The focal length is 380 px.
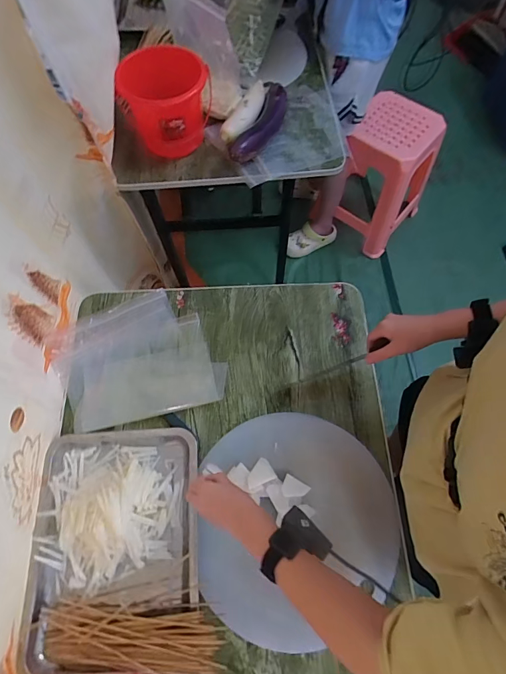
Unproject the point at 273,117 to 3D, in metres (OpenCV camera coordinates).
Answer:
(0.052, -0.562, 0.967)

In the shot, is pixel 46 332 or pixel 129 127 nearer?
pixel 46 332

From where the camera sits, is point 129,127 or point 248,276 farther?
point 248,276

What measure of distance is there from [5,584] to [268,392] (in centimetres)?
47.1

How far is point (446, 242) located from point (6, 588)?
7.519ft

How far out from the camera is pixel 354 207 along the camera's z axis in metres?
2.02

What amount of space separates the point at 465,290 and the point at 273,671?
7.294 ft

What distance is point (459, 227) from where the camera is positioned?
206.8 centimetres

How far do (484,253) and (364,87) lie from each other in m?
1.38

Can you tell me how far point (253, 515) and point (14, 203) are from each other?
592mm

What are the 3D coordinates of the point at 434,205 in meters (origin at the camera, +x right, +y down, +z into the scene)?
(0.963, -0.699, 2.003)

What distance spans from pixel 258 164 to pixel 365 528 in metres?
0.82

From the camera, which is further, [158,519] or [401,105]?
[401,105]

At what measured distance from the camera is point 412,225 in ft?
6.63

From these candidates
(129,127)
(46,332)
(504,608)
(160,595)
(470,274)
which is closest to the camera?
(504,608)

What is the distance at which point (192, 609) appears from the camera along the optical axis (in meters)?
0.56

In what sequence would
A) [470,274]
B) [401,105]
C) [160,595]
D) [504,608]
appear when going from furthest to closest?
[470,274] > [401,105] > [160,595] > [504,608]

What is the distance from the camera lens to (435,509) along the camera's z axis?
1.633ft

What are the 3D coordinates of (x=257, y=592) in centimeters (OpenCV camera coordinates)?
(0.8, 41.9, 61.8)

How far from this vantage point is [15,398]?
54.5 cm

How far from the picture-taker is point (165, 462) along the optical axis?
0.67m

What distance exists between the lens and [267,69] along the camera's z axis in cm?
115.2

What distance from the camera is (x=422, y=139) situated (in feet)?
4.52
